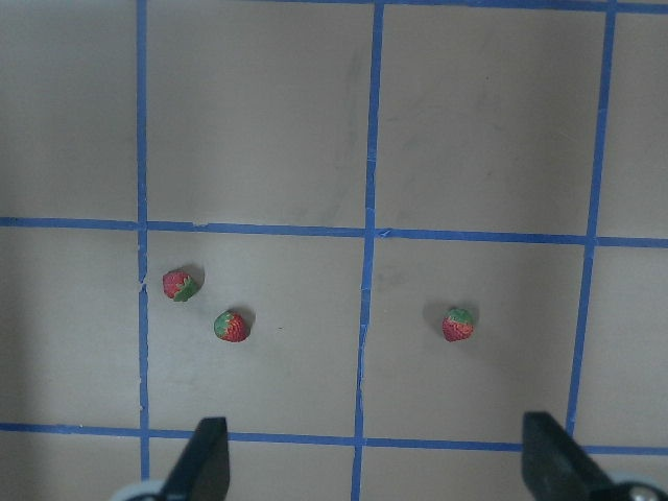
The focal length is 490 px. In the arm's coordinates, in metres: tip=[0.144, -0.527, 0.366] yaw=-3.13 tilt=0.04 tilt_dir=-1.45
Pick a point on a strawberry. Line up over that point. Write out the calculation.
Strawberry: at (231, 328)
Spot straight below the gripper: (351, 283)
Offset right in the image ≈ -0.127 m
Offset up in the image ≈ -0.042 m
Image right, in the arm's axes = (cos(yaw), sin(yaw)) = (cos(-3.13), sin(-3.13)) = (-1.000, -0.012)
Image up, in the arm's axes = (-sin(yaw), cos(yaw)) = (0.012, -1.000)
Move = offset right × image right + offset up × image up = -0.127 × (-1.000, -0.012) + (-0.042) × (0.012, -1.000) = (0.126, 0.044) m
New position = tip + move = (0.144, -0.527) + (0.126, 0.044) = (0.270, -0.483) m
Distance to move = √(0.126² + 0.044²) = 0.133 m
Already lined up (within 0.02 m)? 0.133 ≥ 0.02, so no
